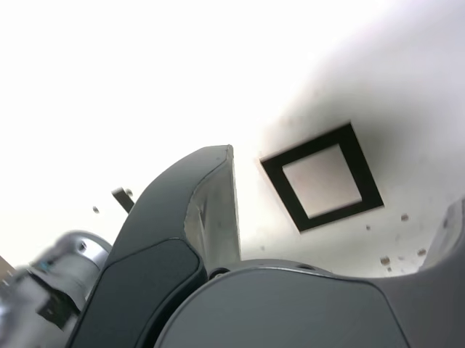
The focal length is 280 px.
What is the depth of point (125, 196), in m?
0.359
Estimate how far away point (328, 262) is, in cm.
35.2
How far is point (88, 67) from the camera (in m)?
0.287
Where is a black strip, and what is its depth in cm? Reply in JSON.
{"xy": [343, 137], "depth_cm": 27.5}
